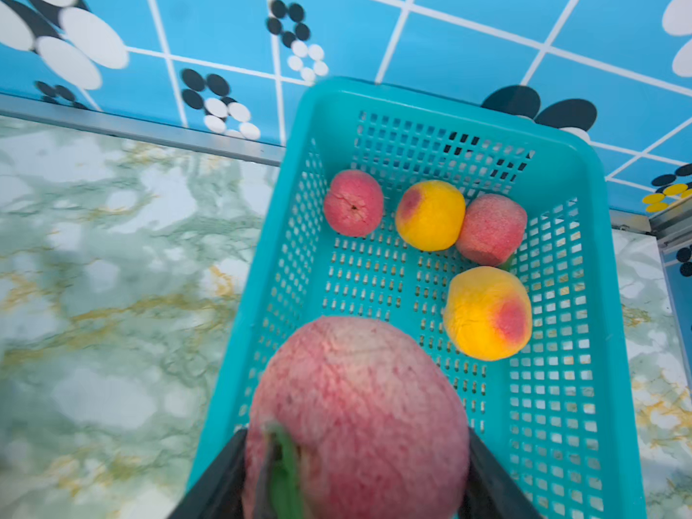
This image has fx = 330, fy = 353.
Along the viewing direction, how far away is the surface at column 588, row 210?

27.6 centimeters

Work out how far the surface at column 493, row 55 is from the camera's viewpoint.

27.2 centimeters

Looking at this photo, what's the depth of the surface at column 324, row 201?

32.3 centimeters

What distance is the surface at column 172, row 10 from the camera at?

27.9 centimeters

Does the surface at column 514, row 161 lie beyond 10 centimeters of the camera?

yes

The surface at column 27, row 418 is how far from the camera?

26.4 centimeters

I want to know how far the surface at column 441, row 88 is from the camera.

30.5 centimeters

